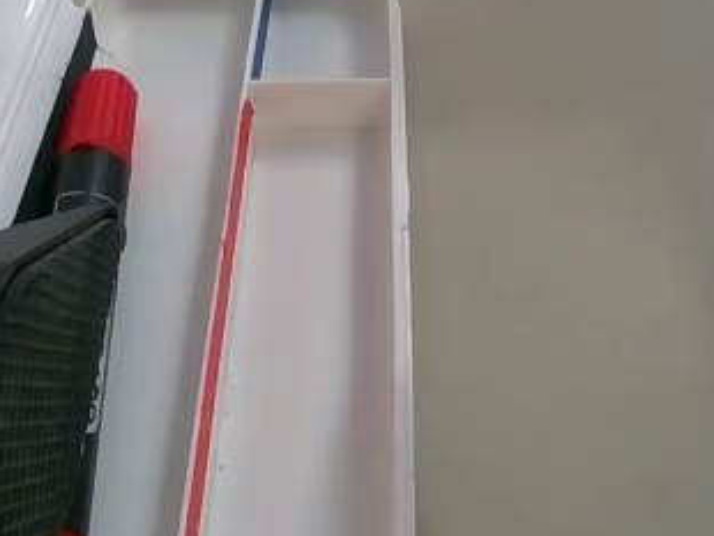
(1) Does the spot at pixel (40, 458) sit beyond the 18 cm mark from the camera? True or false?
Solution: false
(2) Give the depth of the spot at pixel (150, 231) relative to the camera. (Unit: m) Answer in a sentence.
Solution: The spot at pixel (150, 231) has a depth from the camera of 0.208 m.
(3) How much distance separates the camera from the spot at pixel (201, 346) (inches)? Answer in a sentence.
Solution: The estimated depth of the spot at pixel (201, 346) from the camera is 7.5 in.
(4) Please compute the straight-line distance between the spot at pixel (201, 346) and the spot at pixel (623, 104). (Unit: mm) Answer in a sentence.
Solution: Measured point to point, the spot at pixel (201, 346) and the spot at pixel (623, 104) are 122 mm apart.
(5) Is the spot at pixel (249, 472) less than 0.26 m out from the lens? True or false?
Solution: true
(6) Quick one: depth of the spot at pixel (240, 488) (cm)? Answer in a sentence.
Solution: From the viewpoint of this photo, the spot at pixel (240, 488) is 17.2 cm away.
